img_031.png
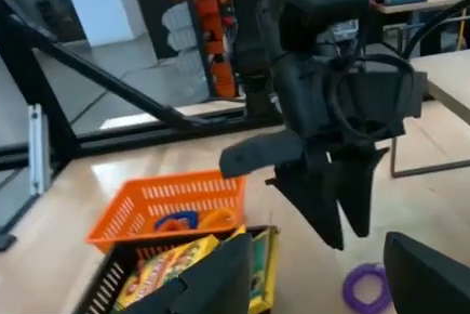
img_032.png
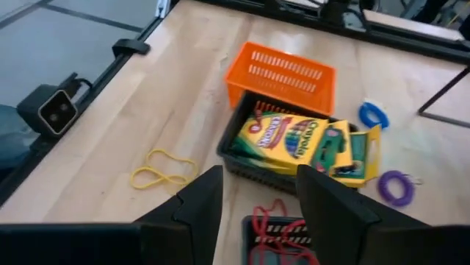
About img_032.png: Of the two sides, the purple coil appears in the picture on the right.
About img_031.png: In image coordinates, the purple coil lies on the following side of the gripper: right.
